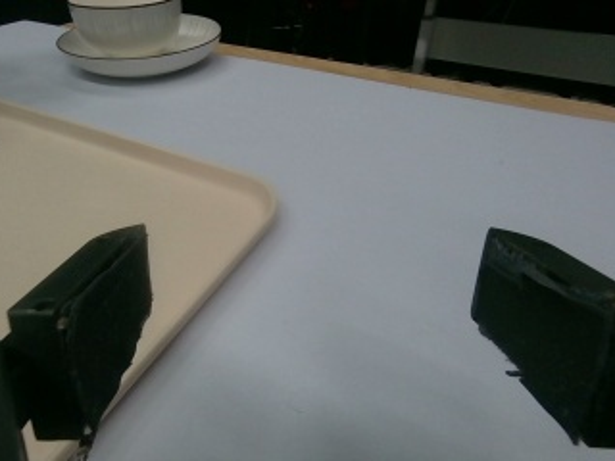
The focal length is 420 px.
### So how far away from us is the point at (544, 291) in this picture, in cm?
approx. 7.6 cm

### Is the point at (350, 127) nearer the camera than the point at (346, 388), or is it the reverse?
the point at (346, 388)

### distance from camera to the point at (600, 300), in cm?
approx. 6.8 cm

